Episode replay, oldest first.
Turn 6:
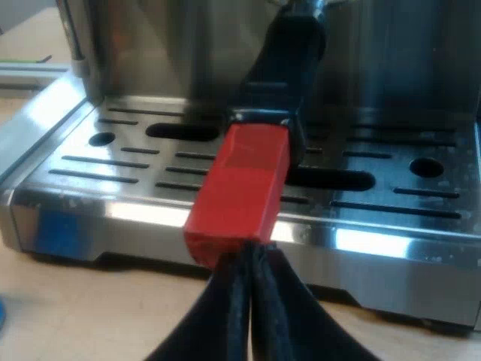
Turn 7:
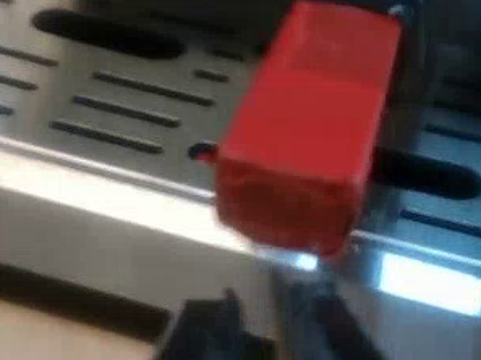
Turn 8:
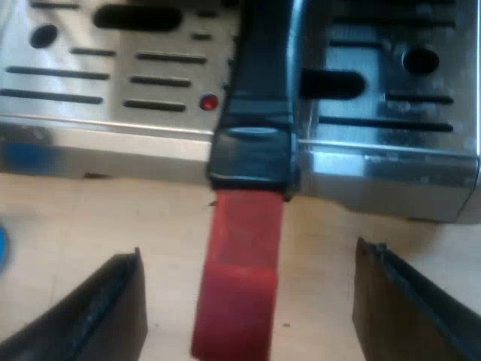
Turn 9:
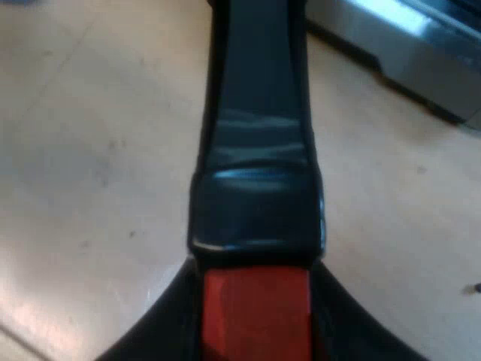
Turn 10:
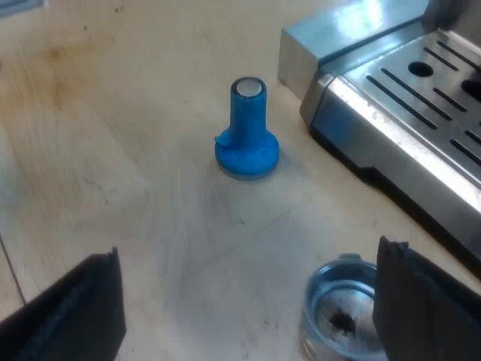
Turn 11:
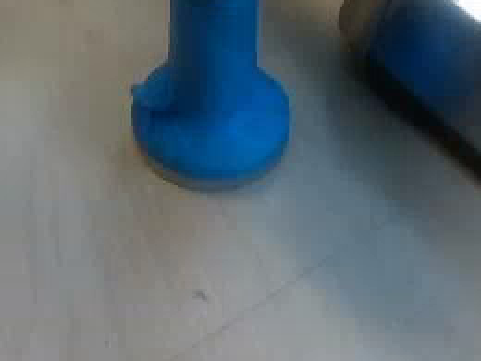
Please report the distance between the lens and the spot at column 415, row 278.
33.9 cm.
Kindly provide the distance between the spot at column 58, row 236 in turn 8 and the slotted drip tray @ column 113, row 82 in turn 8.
11.0 cm.
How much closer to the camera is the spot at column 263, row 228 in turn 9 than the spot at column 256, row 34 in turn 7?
27.6 cm.
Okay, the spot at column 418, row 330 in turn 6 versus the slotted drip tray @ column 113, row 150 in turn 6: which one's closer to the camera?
The spot at column 418, row 330 in turn 6.
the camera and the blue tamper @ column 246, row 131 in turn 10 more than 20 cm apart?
Yes.
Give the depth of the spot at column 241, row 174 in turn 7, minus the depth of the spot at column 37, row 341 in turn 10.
8.1 cm.
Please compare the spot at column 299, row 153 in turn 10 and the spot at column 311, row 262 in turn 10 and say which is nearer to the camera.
The spot at column 311, row 262 in turn 10.
